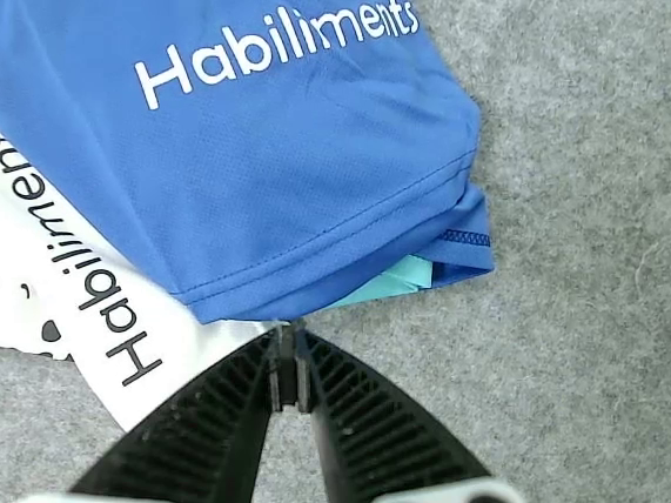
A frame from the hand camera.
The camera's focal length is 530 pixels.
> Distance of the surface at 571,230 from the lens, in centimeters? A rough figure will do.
28 cm
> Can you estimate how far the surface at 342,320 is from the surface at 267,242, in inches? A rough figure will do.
4 in
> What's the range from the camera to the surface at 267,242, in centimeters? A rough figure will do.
20 cm
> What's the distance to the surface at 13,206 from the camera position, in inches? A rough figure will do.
9 in
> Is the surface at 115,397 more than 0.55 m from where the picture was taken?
no
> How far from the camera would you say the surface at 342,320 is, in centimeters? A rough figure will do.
28 cm
